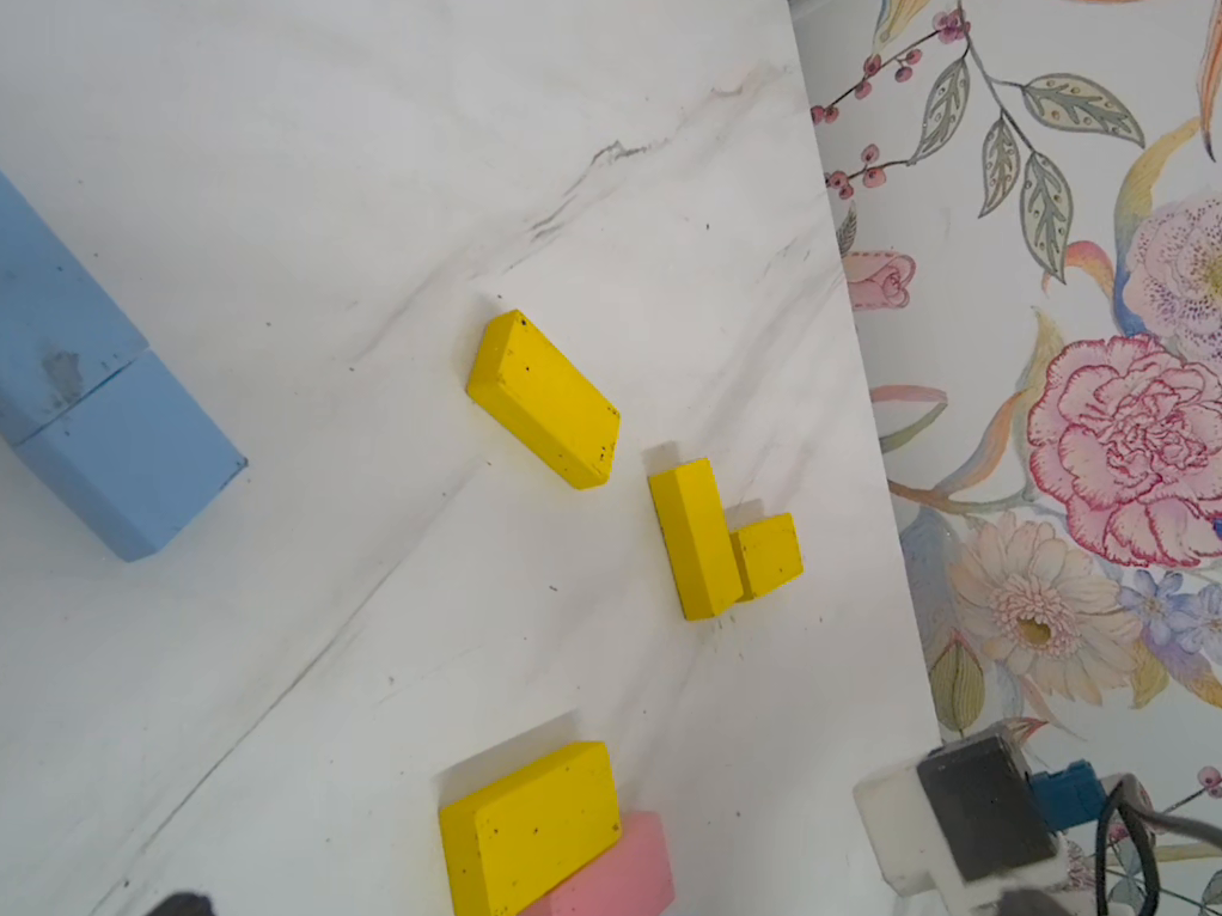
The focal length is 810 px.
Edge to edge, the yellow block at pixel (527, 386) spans 3 centimeters.
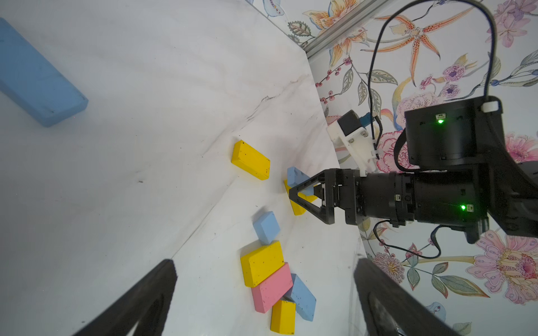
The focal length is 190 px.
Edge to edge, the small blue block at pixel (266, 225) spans 3 centimeters.
